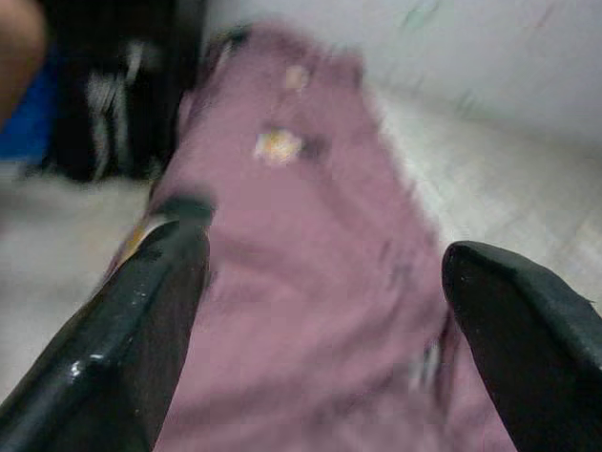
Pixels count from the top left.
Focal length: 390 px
Q1. Quick one: point (x=217, y=355) nearer the lens than point (x=328, y=216)? Return a boolean.
A1. true

Q2. What's the 3D distance point (x=217, y=355) to point (x=328, y=216), in inches? Roughly is fine. Say it as you would aloud.
A2. twelve inches

Q3. how far away is point (x=431, y=306) from the camera in this shot
Report lengths in inches. Roughly is fine. Say it as you would aloud.
A3. fourteen inches

Q4. How far is point (x=509, y=332) to point (x=431, y=306), in inches? Roughly is fine. Say it as you would aloud.
A4. twelve inches

Q5. I want to know how far point (x=376, y=426) is from the camera. Report lengths in inches. Roughly is fine. Say it as you would aloud.
A5. eleven inches

Q6. whether point (x=443, y=435) is farther from the viewer than point (x=509, y=332)
Return a boolean.
A6. true

Q7. How far into the scene is point (x=175, y=267), counting from the camera, in inches? Roughly is fine. Say it as you would aloud.
A7. three inches

